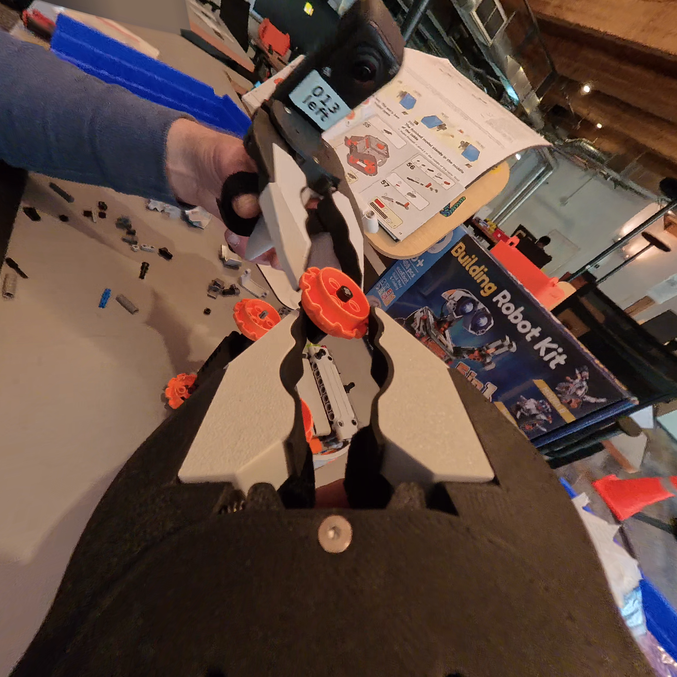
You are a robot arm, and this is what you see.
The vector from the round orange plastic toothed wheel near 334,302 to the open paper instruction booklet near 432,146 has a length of 0.417 meters.
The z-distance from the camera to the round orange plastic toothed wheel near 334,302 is 0.119 meters.
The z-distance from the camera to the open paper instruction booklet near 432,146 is 0.412 meters.
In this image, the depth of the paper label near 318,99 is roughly 0.212 meters.
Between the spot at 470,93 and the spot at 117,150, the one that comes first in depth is the spot at 117,150.
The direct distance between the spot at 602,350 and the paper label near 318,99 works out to 1.280 meters.
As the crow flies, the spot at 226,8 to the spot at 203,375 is 4.975 meters.
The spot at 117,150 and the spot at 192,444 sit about 0.286 meters from each other.
